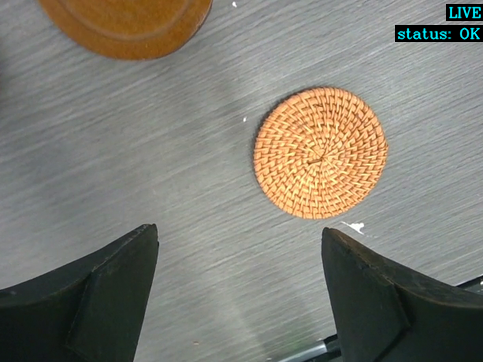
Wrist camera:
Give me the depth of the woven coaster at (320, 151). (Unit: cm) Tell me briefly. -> Close to 24.9 centimetres.
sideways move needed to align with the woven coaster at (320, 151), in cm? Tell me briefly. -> From here, 5.8 centimetres to the right.
